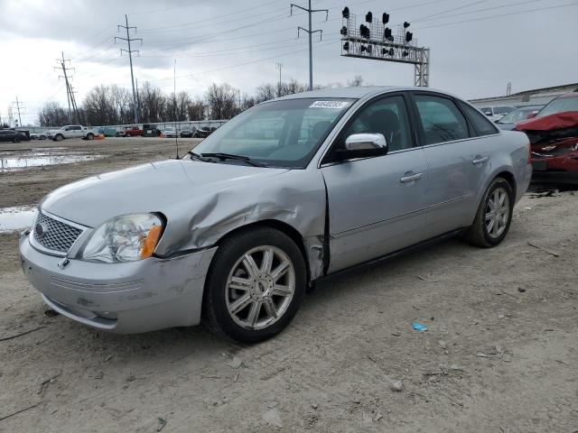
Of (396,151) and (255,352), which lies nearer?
(255,352)

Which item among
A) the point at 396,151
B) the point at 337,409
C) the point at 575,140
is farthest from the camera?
the point at 575,140

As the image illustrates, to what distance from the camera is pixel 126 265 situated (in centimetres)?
255

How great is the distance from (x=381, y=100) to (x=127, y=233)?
7.69 feet

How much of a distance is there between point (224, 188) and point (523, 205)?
5808 millimetres

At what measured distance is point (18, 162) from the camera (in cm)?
1930

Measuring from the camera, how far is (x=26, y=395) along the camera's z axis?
2.60m

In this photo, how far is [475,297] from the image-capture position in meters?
3.73

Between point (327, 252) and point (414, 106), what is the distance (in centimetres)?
168

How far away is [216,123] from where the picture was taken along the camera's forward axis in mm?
60312

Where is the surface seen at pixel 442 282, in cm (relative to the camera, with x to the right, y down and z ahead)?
(131, 57, 406)

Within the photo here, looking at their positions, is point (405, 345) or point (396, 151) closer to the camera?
point (405, 345)

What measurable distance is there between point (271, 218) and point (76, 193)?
1.33 metres

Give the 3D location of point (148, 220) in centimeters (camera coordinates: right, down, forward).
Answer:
(-78, 2, 265)

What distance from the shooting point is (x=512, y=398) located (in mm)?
2463

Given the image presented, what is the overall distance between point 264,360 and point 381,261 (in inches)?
55.5

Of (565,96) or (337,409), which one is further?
(565,96)

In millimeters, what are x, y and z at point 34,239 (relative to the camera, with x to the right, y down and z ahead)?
(-1664, 151, 3119)

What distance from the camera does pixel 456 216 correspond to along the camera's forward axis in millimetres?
4426

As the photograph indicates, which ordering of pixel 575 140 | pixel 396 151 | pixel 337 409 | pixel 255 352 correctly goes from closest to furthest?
pixel 337 409 < pixel 255 352 < pixel 396 151 < pixel 575 140

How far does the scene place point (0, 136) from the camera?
43.2 m

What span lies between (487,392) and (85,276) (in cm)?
222

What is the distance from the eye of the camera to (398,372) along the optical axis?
2.72m
